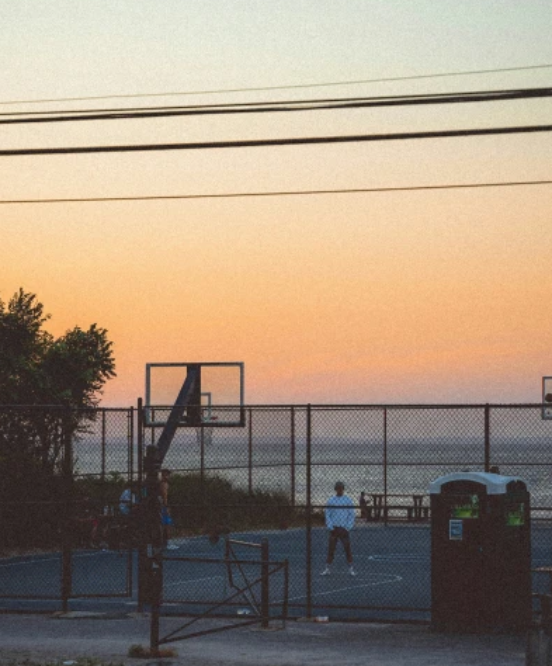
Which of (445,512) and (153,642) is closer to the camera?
(153,642)

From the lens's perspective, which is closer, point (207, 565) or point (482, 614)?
point (482, 614)

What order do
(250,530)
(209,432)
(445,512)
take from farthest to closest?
1. (250,530)
2. (209,432)
3. (445,512)

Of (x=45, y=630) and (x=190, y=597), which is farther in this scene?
(x=190, y=597)

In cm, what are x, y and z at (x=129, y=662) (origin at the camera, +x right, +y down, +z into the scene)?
(-162, 366, 1453)

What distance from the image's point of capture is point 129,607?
20.3 m

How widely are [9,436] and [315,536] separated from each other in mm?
10945

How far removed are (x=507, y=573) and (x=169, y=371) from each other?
531 inches

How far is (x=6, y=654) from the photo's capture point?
598 inches

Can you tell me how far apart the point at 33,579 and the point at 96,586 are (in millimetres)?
2347

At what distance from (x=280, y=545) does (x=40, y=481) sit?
281 inches

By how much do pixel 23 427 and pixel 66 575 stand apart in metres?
15.4

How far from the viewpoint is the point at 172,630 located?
17739 millimetres

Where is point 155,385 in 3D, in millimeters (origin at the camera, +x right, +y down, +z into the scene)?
(-2728, 1188, 29292)

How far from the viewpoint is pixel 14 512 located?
3208 cm

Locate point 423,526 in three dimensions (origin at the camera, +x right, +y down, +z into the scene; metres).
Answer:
(4.93, 6.45, 43.67)

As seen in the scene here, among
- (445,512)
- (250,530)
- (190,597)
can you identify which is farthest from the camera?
(250,530)

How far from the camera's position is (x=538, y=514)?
57534mm

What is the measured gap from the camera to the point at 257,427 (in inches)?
946

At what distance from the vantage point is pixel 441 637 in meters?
17.0

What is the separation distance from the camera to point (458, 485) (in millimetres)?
17720

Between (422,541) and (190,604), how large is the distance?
17.2 meters

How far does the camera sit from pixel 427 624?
1836 centimetres
